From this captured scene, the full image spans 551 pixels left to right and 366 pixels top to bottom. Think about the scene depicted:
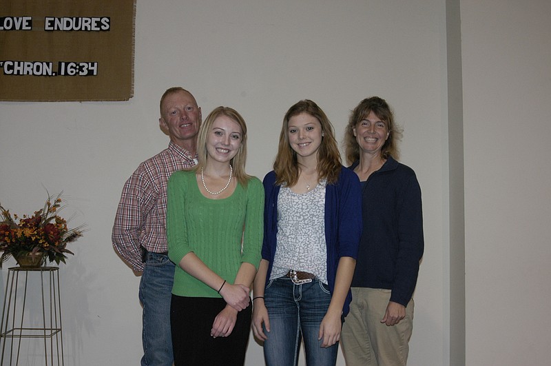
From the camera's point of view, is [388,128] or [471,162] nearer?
[388,128]

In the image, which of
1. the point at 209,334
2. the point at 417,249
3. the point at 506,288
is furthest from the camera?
the point at 506,288

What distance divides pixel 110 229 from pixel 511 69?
286 centimetres

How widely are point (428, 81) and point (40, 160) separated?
9.11 feet

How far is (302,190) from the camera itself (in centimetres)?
201

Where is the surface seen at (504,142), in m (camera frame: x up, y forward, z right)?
(0.26, 2.99, 1.44)

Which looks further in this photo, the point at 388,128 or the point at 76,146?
the point at 76,146

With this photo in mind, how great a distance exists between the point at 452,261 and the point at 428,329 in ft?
1.64

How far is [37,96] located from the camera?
333 centimetres

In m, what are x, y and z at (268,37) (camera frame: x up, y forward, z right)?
(1.02, 3.35, -0.05)

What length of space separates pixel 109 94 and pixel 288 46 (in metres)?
1.30

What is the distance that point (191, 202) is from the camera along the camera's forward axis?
1899mm

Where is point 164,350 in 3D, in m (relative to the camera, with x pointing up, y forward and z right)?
(-0.80, 2.27, -0.53)

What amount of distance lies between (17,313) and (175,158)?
1.82 m

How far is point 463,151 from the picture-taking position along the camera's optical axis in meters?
3.02

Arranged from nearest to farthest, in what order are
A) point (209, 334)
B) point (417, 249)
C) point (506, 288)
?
1. point (209, 334)
2. point (417, 249)
3. point (506, 288)

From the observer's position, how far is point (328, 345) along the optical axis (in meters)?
1.87

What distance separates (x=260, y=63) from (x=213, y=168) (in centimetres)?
157

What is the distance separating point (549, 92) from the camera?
119 inches

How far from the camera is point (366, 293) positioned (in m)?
2.20

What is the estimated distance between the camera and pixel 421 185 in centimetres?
331

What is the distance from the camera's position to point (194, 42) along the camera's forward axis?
3344 mm
